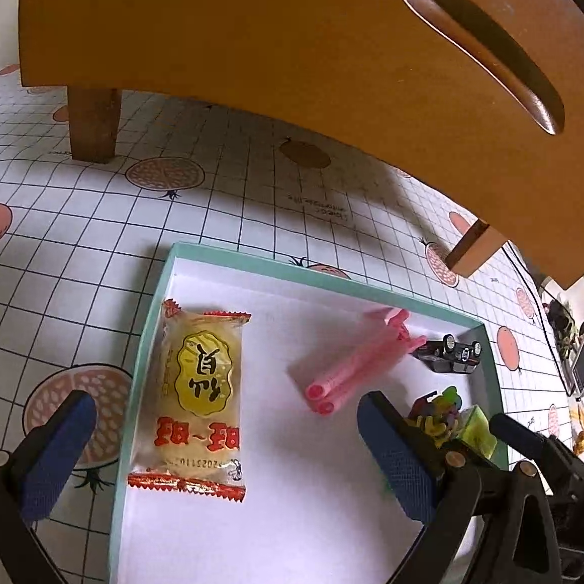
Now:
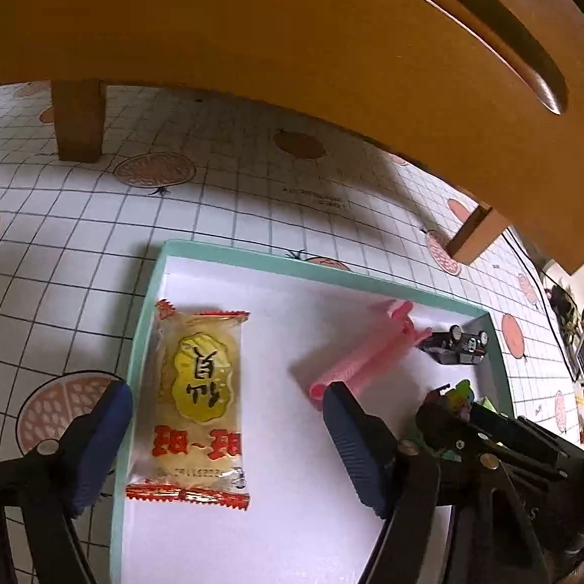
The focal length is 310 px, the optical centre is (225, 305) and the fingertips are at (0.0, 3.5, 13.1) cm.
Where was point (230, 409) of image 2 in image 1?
[230, 404]
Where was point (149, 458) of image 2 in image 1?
[151, 448]
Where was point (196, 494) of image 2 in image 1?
[194, 484]
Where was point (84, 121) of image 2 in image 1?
[98, 123]
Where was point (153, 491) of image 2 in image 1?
[153, 480]
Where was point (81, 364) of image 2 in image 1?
[89, 357]
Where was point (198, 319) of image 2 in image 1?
[202, 319]
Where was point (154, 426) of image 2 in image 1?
[157, 417]
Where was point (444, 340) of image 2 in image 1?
[437, 348]
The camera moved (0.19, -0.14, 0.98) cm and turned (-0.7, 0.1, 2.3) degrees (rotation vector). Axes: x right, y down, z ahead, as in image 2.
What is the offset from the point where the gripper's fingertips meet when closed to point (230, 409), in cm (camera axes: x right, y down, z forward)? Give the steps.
Match in image 1: (230, 404)
Lens distortion: small
With the camera's turn undone = (230, 404) rotated by (0.7, -0.1, -2.3) degrees = (233, 400)
Disparity in y = 400 − 409 = -9 px, too small to triangulate
Estimated depth ≈ 13.8 cm
Right of the camera ≈ 0.2 cm
Down from the camera ≈ 4.8 cm
Offset = (right, down, depth) − fingertips = (0.2, 4.8, 13.8) − (0.0, 3.5, 13.1) = (0.2, 1.3, 0.7) cm
Between the fingers? maybe
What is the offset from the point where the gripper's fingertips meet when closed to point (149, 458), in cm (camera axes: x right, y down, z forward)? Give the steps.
Match in image 1: (151, 448)
Lens distortion: too large to triangulate
Estimated depth ≈ 12.1 cm
Right of the camera ≈ -3.3 cm
Down from the camera ≈ 6.7 cm
Offset = (right, down, depth) − fingertips = (-3.3, 6.7, 12.1) − (0.0, 3.5, 13.1) = (-3.3, 3.2, -1.0) cm
Between the fingers? no
